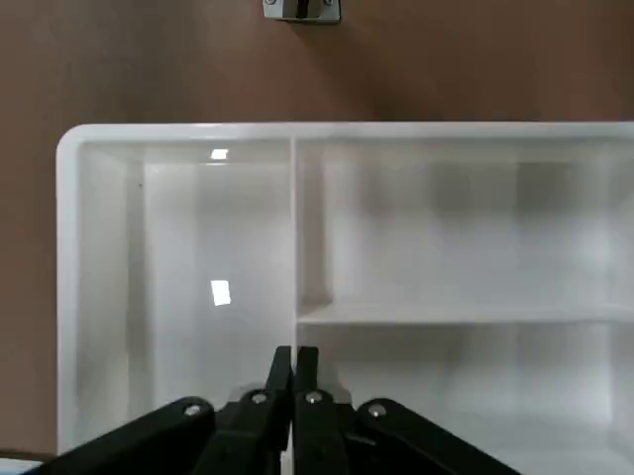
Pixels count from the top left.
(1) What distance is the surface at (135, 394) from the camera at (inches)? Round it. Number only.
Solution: 7
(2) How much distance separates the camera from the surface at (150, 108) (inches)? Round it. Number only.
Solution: 14
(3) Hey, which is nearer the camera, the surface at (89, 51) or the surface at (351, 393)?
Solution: surface at (351, 393)
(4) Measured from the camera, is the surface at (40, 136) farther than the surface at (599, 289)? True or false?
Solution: true
